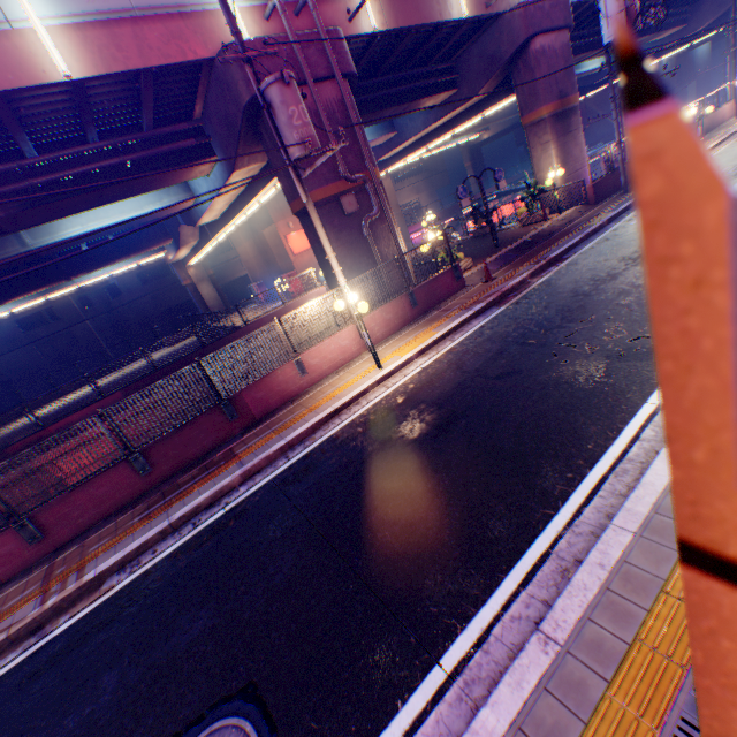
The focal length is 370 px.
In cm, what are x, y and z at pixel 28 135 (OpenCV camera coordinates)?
(-983, -674, 1065)

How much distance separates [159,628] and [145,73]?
13.0m

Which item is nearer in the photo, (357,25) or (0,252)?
(357,25)

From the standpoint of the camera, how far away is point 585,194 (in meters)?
17.8

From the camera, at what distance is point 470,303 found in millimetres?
12211

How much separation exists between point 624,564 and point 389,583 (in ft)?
8.22

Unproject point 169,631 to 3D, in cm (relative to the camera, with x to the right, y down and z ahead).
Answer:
(-278, 368, 516)

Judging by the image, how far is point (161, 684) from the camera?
14.7 feet

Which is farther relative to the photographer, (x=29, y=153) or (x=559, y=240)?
(x=559, y=240)

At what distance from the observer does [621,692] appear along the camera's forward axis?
107 inches

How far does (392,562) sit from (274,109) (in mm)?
9556

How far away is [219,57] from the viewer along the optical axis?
10438 millimetres

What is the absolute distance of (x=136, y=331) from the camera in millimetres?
46656

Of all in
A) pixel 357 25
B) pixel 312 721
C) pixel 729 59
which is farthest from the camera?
pixel 729 59

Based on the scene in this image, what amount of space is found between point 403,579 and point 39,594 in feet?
23.3

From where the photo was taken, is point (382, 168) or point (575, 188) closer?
point (575, 188)

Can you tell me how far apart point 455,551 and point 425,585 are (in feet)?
1.81

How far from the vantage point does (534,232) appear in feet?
56.0

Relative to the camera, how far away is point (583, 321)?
27.9ft

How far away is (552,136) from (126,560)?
2343 centimetres

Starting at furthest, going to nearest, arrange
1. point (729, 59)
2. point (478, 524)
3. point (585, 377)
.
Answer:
point (729, 59), point (585, 377), point (478, 524)

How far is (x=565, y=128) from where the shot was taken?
18812mm

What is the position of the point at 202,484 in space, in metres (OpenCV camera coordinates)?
(-3.71, 2.58, 8.23)
